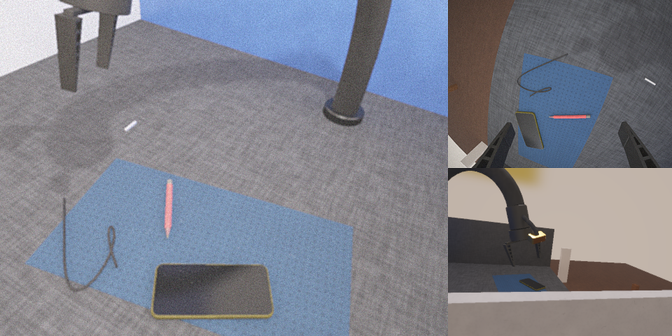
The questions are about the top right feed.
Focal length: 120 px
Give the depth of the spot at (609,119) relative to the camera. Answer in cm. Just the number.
29.7

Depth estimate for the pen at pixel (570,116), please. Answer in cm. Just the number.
31.5

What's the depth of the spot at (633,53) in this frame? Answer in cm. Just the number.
23.6

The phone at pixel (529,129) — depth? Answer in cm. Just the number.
37.0

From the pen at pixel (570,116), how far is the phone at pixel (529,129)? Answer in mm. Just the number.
149

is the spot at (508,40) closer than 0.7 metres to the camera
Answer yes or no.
Yes.

